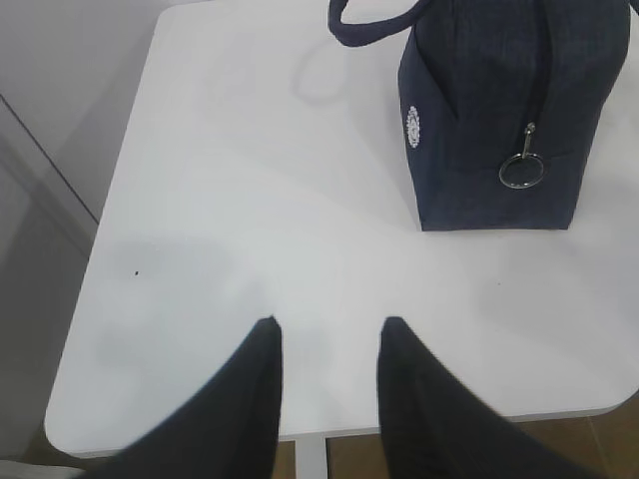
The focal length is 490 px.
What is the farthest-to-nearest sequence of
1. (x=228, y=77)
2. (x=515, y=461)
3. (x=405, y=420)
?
1. (x=228, y=77)
2. (x=405, y=420)
3. (x=515, y=461)

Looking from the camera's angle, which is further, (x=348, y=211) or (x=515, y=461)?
(x=348, y=211)

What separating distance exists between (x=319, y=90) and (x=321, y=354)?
302mm

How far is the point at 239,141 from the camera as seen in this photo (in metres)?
0.508

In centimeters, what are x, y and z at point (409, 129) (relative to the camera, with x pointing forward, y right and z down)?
(43.1, 7.9, -8.2)

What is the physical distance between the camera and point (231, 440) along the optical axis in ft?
0.229

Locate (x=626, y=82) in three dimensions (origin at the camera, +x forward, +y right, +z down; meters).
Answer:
(0.495, 0.306, -0.141)

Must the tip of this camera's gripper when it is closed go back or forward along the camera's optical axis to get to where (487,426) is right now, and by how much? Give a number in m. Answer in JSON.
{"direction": "back", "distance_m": 0.045}

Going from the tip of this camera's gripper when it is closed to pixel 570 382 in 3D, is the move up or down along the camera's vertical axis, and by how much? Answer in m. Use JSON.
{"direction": "down", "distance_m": 0.076}

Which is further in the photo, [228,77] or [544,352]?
[228,77]

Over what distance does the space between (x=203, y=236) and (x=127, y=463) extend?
0.386m

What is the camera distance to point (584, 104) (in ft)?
1.046

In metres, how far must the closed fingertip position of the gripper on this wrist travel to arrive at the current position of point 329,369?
0.248

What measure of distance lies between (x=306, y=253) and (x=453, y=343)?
0.139m

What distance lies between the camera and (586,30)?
30.0 cm

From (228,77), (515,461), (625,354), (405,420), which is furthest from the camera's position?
(228,77)

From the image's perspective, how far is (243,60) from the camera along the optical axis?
0.587 meters

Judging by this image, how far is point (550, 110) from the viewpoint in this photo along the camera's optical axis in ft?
1.045

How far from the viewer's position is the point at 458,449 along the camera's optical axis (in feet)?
0.224

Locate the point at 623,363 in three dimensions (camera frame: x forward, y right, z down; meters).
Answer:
(0.337, 0.206, 0.096)

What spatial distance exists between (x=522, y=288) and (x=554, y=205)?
70 millimetres

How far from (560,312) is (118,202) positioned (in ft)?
1.301

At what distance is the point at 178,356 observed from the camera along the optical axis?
1.233 ft

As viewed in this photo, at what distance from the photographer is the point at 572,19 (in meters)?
0.303

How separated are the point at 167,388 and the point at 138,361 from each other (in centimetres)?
3.4

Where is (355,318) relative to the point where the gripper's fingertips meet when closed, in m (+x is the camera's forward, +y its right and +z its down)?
(0.258, 0.026, 0.042)

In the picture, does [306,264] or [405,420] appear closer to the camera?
[405,420]
